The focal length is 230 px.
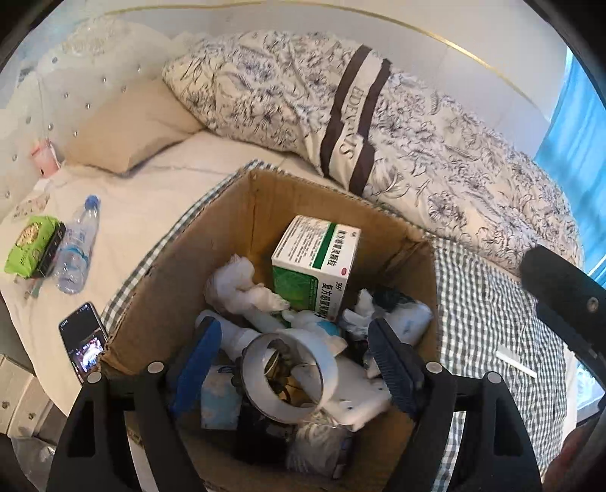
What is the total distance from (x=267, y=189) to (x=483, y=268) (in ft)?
1.67

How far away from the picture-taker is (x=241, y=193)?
23.9 centimetres

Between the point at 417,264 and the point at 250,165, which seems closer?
the point at 417,264

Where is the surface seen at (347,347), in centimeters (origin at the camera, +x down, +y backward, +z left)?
(8.9, -21.8, -5.3)

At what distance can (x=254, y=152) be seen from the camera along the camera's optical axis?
22.26 inches

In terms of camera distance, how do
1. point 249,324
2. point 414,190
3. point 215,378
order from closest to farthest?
point 215,378
point 249,324
point 414,190

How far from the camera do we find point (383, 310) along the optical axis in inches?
7.73

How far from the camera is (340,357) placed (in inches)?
8.61

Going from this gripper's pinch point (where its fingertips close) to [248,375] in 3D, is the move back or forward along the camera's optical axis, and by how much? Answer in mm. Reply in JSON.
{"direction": "forward", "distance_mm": 57}

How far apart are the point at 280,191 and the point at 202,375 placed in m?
0.21

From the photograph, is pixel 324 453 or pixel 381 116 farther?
pixel 381 116

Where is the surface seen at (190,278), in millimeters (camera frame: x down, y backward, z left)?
(18, -199, 96)

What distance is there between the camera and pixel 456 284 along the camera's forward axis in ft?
1.27

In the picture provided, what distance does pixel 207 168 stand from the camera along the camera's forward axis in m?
0.49

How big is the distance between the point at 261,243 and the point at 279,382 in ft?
0.61

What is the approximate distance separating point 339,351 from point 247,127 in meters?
0.55

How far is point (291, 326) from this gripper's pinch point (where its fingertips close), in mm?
121

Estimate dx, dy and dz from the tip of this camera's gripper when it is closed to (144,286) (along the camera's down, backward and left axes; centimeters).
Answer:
(-1.6, -0.7, 10.4)

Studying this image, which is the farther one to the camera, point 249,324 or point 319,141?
point 319,141

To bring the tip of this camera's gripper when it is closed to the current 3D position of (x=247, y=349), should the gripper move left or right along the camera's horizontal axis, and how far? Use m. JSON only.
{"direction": "left", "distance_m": 0.042}

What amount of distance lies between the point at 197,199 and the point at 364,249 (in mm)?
329

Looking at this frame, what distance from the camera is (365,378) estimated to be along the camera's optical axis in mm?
190

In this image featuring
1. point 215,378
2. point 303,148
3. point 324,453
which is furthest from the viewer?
point 303,148

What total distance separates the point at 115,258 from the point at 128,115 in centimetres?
49.2

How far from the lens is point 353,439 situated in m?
0.17

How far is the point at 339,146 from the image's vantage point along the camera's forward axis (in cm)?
44.8

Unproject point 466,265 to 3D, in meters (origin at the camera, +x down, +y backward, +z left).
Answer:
(0.014, -0.420, -0.386)
